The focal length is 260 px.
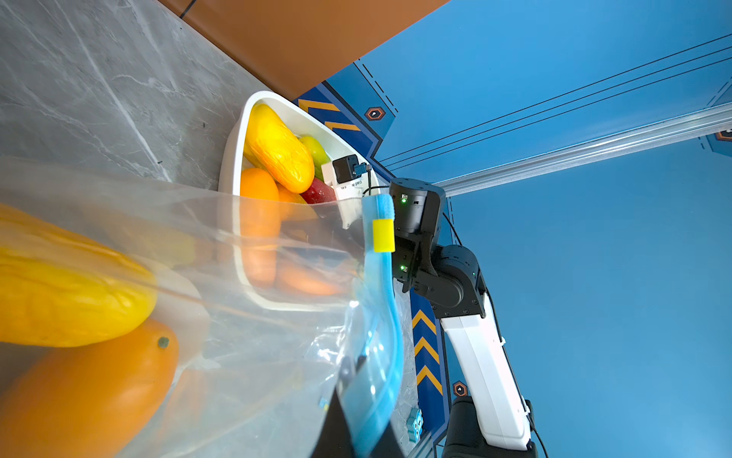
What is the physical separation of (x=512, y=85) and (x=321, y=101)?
1.278 ft

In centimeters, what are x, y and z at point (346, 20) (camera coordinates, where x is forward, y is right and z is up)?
(38.0, -1.7, 28.4)

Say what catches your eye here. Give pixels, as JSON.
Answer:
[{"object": "blue zipper", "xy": [381, 317]}]

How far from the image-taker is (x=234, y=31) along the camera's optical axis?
38.9 centimetres

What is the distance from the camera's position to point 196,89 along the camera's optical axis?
34.7 cm

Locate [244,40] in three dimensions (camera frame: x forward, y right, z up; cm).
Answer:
(40.3, -18.0, 27.2)

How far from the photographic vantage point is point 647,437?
1.879 feet

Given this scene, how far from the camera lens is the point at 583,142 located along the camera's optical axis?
0.71 m

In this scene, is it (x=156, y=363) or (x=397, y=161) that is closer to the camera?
(x=156, y=363)

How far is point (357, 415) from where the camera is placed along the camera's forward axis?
67mm

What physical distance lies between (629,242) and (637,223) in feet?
0.16

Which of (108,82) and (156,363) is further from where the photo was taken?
(108,82)

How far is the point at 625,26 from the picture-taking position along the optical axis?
0.41m

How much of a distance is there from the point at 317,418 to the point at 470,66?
1.889 ft

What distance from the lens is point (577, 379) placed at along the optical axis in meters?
0.65

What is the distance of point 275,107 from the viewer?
0.37 metres

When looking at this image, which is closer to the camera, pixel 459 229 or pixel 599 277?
pixel 599 277

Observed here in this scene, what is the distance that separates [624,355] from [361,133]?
81.5cm
